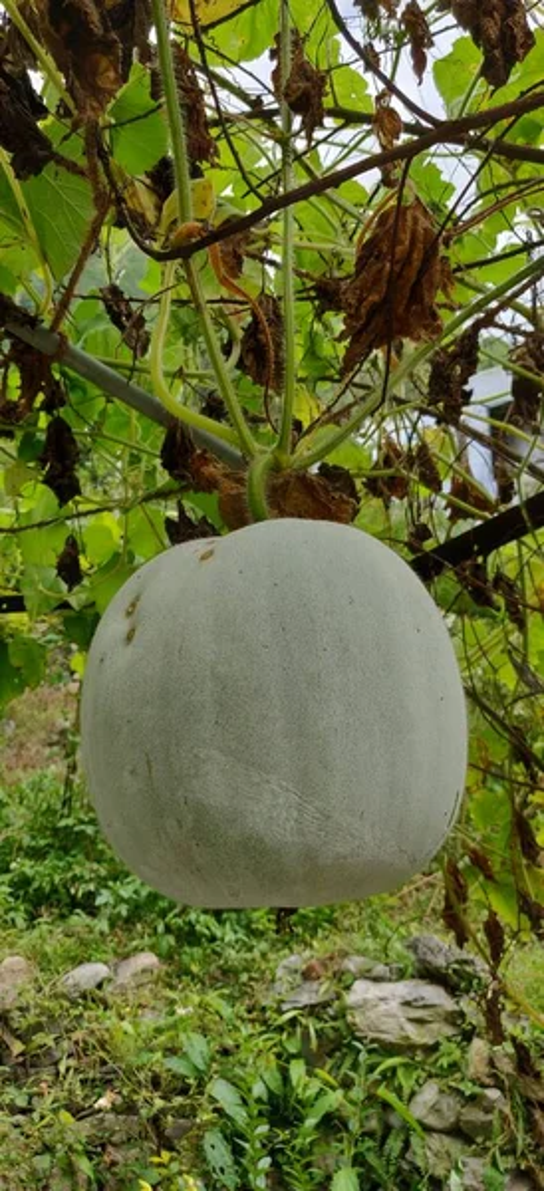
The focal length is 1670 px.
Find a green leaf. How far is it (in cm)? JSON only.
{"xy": [60, 215], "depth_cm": 139.7}
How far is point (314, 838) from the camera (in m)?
1.05
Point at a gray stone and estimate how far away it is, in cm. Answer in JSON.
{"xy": [402, 1013], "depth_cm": 381.5}
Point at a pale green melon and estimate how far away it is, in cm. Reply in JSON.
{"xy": [272, 719], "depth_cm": 105.1}
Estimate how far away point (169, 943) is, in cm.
451.7
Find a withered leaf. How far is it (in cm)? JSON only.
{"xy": [394, 282], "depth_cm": 126.1}
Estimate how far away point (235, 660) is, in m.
1.06
